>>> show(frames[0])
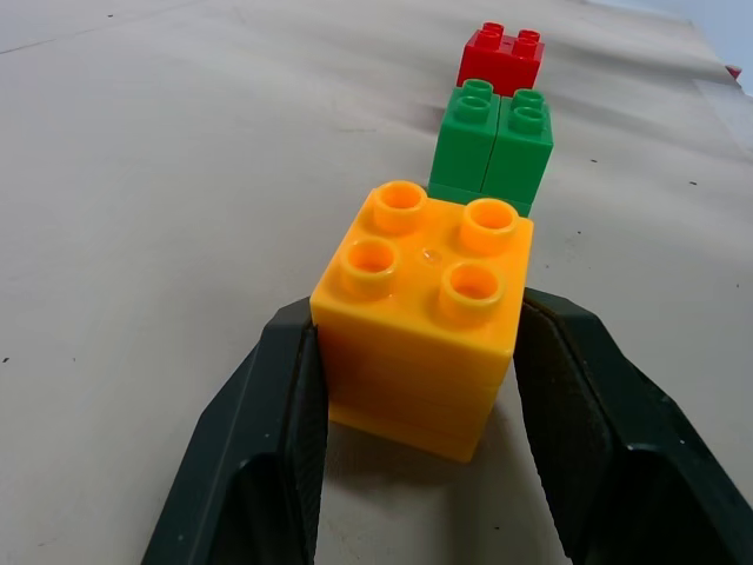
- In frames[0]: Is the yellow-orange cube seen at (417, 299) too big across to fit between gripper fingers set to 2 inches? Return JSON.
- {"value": false}
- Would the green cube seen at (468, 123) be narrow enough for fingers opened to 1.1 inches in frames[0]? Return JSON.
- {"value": true}
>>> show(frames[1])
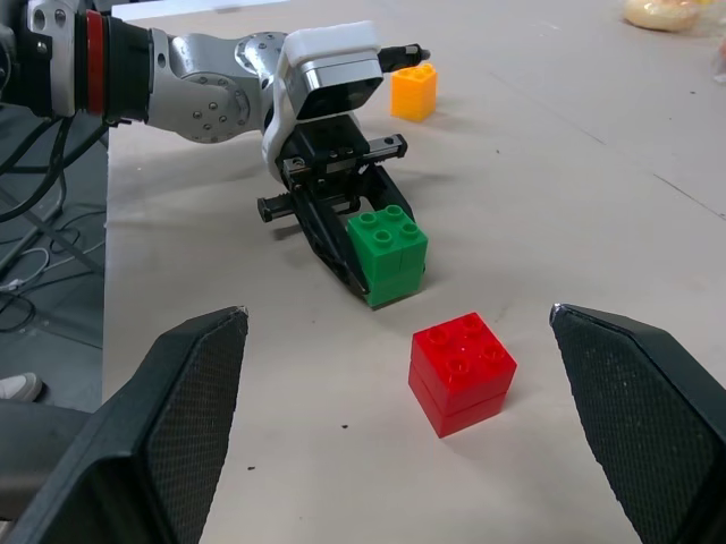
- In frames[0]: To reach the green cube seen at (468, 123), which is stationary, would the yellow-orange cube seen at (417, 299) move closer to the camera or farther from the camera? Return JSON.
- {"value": "farther"}
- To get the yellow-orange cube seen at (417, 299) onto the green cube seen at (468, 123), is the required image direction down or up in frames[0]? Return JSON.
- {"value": "up"}
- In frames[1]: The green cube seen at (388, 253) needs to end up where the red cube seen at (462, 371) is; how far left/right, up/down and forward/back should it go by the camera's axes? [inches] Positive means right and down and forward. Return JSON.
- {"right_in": 1.0, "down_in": 1.8, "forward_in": -1.9}
